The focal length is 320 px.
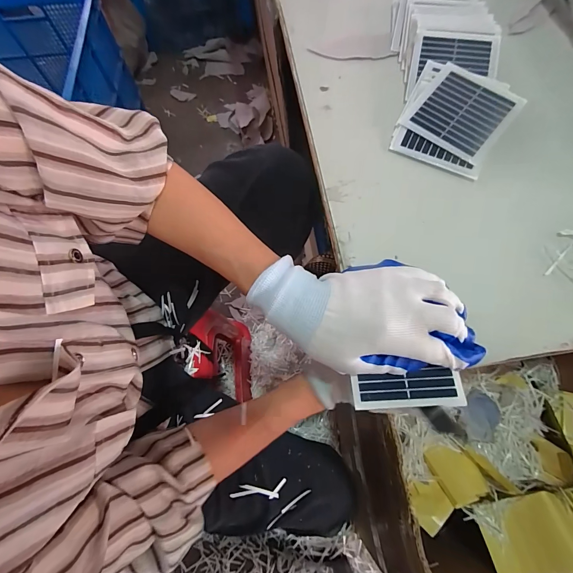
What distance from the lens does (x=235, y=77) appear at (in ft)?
4.90

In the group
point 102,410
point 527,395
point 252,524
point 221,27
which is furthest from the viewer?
point 221,27

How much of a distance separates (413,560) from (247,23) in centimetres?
190.1

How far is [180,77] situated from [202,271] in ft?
4.77

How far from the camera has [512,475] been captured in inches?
27.15

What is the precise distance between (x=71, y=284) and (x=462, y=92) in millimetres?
435

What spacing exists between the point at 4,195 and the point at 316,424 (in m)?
0.90

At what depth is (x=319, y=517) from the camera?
0.43 m

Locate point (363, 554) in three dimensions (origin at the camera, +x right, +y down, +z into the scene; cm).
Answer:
(20.8, 72.5, 86.5)

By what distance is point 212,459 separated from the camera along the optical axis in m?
0.32

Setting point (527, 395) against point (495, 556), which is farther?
point (527, 395)

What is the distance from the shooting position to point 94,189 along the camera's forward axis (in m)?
0.23

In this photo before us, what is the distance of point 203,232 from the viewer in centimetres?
27.4

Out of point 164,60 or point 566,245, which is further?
point 164,60

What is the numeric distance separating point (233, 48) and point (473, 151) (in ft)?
5.28

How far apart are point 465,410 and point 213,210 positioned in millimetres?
686

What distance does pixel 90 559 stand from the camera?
0.22 metres

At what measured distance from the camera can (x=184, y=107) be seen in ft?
4.70

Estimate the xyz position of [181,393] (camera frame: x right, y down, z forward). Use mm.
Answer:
(-150, 152, 446)

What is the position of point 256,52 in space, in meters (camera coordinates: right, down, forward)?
(-0.145, -1.112, 1.491)

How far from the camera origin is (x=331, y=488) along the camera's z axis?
0.43 metres

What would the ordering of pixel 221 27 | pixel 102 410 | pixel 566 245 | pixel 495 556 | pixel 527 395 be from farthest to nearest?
pixel 221 27
pixel 527 395
pixel 495 556
pixel 566 245
pixel 102 410

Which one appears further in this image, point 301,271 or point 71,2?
point 71,2
